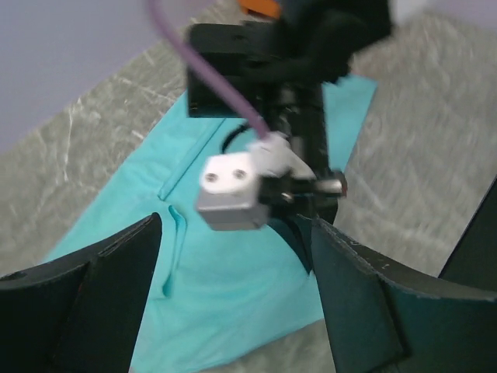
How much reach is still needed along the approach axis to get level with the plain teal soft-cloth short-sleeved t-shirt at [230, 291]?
7.1 cm more.
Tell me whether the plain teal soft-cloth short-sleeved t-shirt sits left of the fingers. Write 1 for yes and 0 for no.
1
